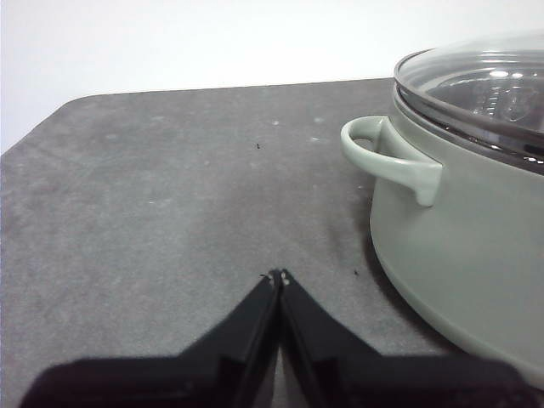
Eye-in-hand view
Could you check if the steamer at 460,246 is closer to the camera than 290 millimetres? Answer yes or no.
Yes.
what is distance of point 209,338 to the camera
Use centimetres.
I'd say 8.6 centimetres.
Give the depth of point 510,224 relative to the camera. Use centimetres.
Somewhere near 17.3 centimetres.
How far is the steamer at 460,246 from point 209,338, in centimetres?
That's roughly 15.5 centimetres.
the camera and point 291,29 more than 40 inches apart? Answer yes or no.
No.
